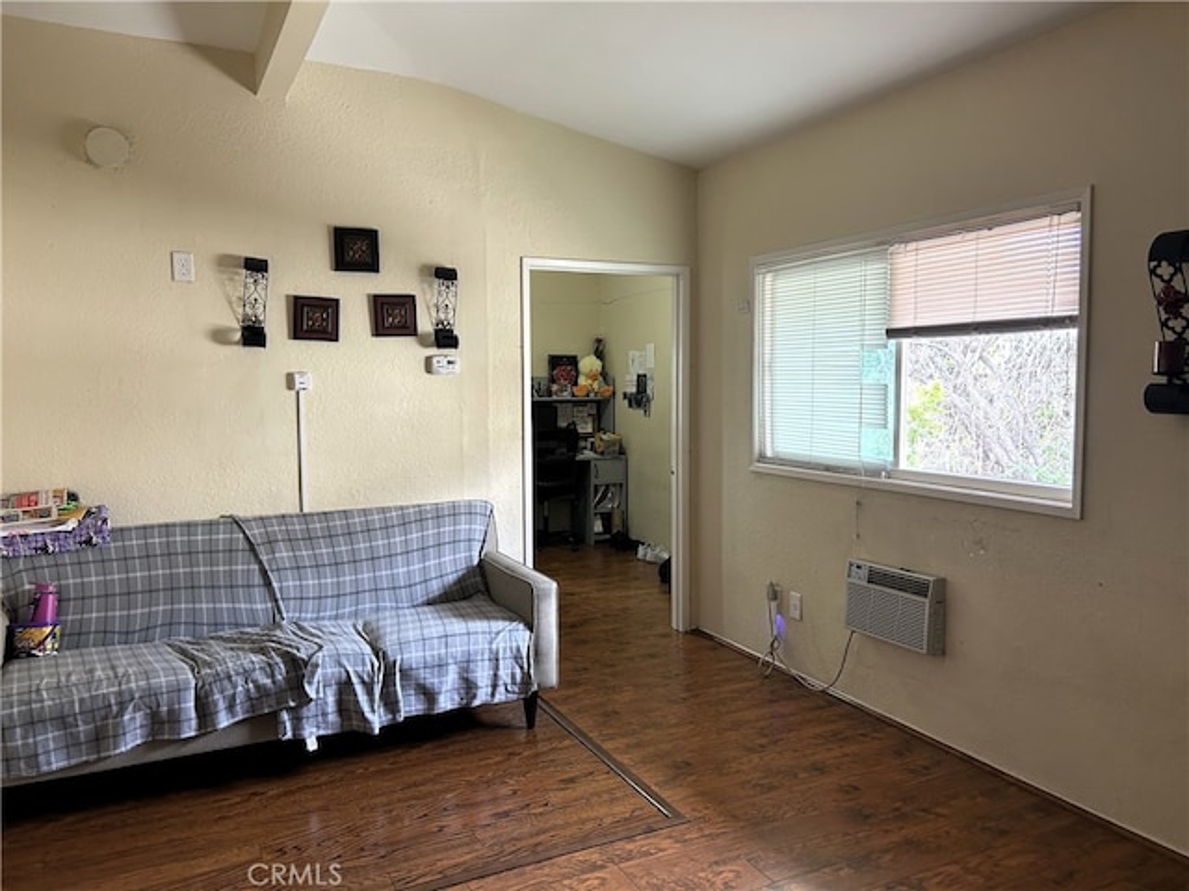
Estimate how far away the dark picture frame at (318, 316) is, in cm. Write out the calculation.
Edge pixels: (292, 318), (339, 318)
Actual size ≈ 20.4 cm
Apparent size = 339 − 292 = 47 px
Focal length ≈ 840 px
Depth = focal length × actual size / apparent size = 840 × 20.4 / 47 = 364.6 cm
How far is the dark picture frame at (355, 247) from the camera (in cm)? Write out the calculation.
Edge pixels: (331, 250), (379, 250)
Actual size ≈ 20.7 cm
Apparent size = 379 − 331 = 48 px
Depth = focal length × actual size / apparent size = 840 × 20.7 / 48 = 362.2 cm
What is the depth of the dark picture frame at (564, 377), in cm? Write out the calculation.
Edge pixels: (559, 354), (559, 395)
Actual size ≈ 34.3 cm
Apparent size = 395 − 354 = 41 px
Depth = focal length × actual size / apparent size = 840 × 34.3 / 41 = 702.7 cm
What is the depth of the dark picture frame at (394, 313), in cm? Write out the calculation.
Edge pixels: (371, 315), (417, 315)
Actual size ≈ 20.4 cm
Apparent size = 417 − 371 = 46 px
Depth = focal length × actual size / apparent size = 840 × 20.4 / 46 = 372.5 cm
